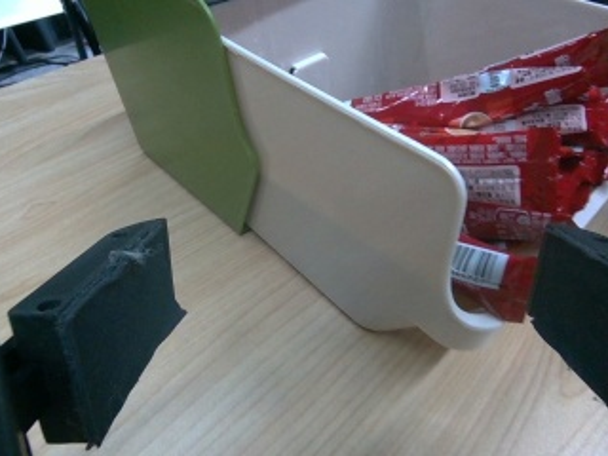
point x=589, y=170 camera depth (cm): 16.0
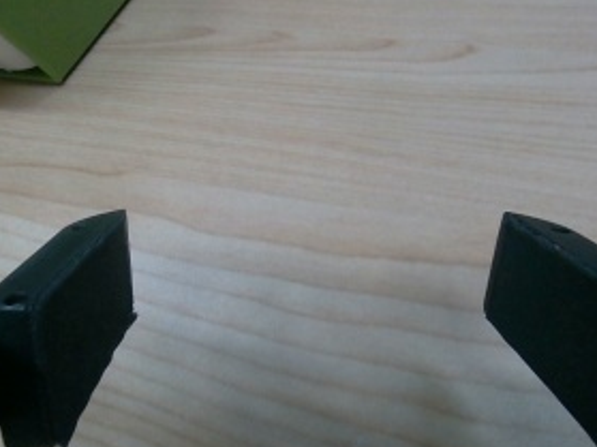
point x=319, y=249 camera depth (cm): 14.3
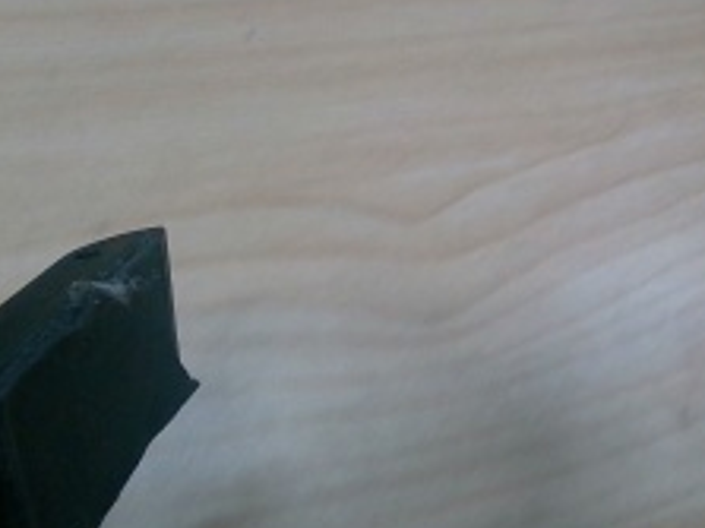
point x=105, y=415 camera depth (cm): 8.1
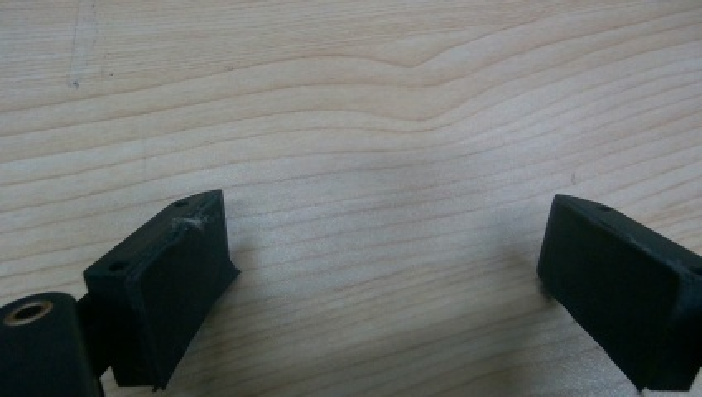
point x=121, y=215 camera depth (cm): 10.6
